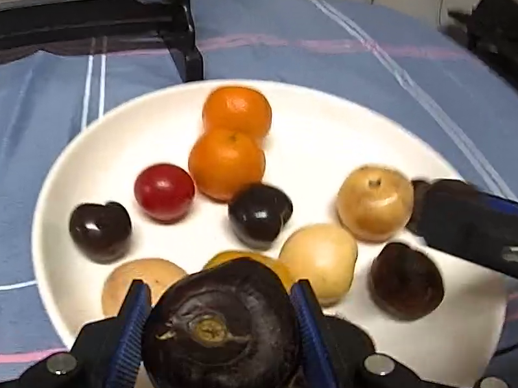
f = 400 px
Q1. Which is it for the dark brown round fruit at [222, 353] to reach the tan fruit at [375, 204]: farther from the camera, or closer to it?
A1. Farther.

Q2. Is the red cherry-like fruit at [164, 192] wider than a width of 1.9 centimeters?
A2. Yes.

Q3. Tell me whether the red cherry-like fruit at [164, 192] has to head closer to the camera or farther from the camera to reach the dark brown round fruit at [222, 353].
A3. Closer.

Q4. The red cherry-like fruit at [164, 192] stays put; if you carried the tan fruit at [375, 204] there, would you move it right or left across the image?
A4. Left.

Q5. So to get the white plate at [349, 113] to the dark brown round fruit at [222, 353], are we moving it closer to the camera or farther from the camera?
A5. Closer.

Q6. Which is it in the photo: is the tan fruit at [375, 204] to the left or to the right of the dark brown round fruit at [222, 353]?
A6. Right.

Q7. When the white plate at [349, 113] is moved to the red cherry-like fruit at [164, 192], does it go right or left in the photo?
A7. Left.

